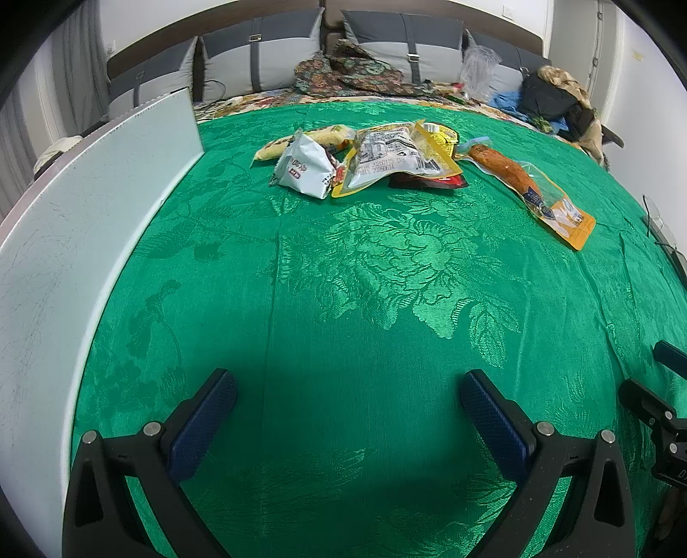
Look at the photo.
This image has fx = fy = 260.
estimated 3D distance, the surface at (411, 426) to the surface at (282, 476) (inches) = 2.3
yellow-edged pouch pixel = (397, 157)
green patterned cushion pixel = Not in frame.
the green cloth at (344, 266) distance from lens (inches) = 6.0
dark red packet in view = 1.
